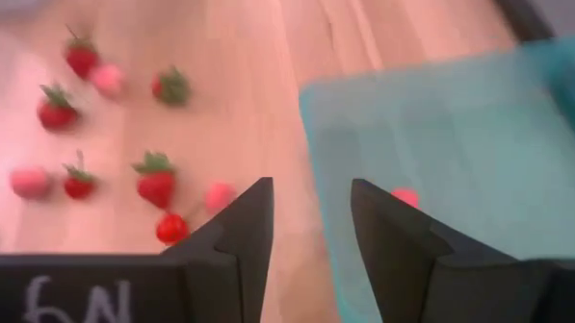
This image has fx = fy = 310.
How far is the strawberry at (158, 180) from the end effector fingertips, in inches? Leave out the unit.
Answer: 7.9
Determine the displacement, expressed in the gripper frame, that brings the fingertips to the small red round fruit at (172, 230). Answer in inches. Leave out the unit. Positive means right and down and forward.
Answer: -4.0, 3.8, 4.8
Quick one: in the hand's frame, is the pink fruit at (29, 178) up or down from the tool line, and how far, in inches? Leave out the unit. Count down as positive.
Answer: 2.7
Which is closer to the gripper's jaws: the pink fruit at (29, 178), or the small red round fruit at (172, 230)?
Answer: small red round fruit
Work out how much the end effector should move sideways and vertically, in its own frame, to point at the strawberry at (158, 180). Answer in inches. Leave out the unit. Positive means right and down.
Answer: -4.7, 2.5
